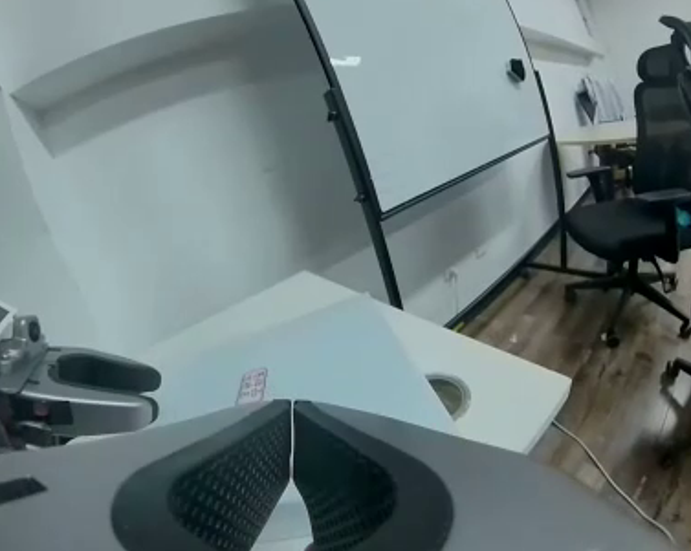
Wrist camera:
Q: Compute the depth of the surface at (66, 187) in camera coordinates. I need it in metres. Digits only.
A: 0.508
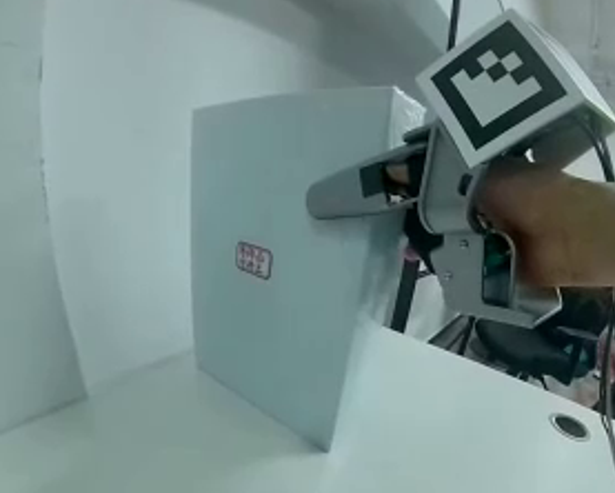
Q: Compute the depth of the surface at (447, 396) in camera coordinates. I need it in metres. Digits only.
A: 0.415
